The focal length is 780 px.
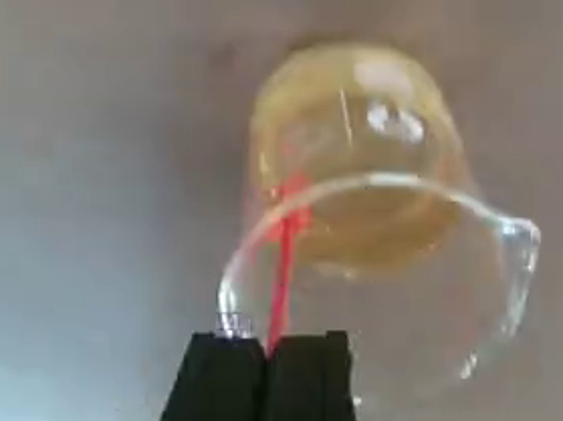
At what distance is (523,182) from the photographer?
292mm

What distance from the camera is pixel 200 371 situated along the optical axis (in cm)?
13.1

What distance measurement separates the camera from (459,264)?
0.236 m

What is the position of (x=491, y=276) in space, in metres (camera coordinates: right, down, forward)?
(0.058, 0.018, 0.217)

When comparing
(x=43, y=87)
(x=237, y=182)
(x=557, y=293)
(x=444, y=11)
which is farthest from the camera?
(x=557, y=293)

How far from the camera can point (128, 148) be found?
287 mm

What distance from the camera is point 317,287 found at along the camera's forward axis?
0.248 m

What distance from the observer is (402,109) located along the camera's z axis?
217 millimetres

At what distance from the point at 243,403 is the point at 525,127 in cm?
19.2

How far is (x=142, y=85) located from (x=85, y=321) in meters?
0.115

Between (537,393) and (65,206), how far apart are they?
8.78 inches

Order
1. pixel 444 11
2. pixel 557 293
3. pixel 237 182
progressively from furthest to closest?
pixel 557 293 > pixel 237 182 > pixel 444 11

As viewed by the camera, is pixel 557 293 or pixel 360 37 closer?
pixel 360 37

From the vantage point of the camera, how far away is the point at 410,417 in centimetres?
36.8

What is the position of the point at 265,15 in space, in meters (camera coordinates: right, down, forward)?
(-0.005, -0.065, 0.256)

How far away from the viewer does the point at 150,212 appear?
30.3cm

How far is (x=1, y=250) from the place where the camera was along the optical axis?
1.036ft

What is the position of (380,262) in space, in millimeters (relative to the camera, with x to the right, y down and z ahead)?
(32, 17, 254)

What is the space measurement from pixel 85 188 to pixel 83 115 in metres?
0.031

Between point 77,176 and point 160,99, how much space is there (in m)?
0.047

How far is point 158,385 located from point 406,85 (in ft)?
0.632

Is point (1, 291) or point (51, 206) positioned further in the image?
point (1, 291)
